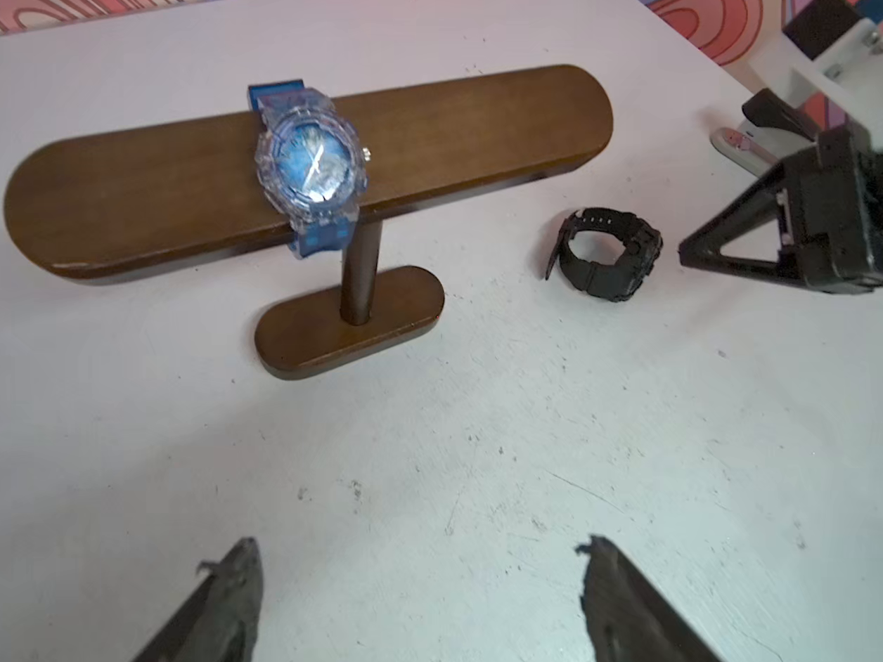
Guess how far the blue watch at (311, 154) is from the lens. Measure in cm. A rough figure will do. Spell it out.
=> Sixteen centimetres
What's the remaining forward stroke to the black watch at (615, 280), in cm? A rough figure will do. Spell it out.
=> Twenty-five centimetres
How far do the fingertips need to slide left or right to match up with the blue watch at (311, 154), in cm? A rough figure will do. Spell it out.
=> Left: four centimetres
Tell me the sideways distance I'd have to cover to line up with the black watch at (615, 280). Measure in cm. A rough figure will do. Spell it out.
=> Right: fourteen centimetres
